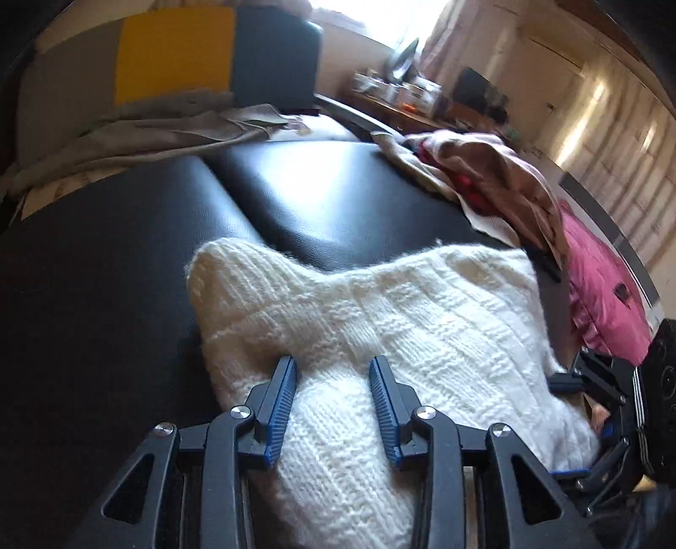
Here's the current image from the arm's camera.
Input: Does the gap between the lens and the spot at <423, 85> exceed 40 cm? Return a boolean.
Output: true
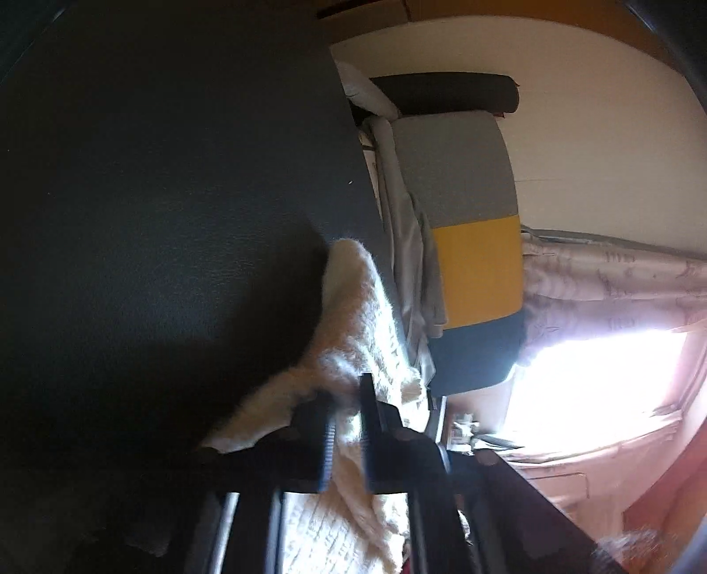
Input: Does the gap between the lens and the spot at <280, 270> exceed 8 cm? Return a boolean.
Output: true
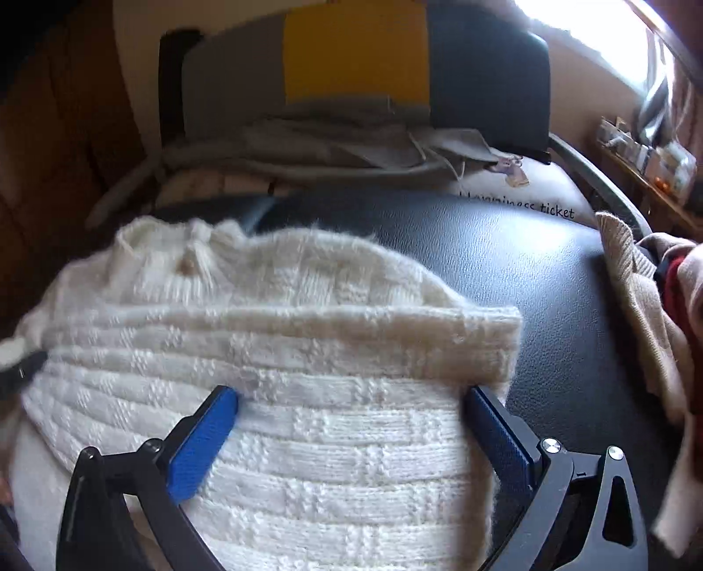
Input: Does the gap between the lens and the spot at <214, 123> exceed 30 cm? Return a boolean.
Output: true
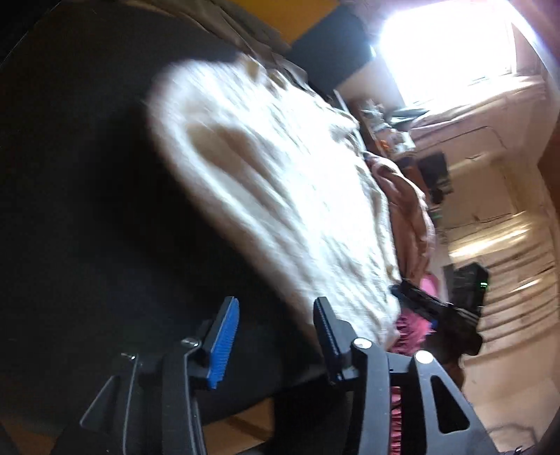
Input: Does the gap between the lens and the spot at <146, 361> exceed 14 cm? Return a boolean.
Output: false
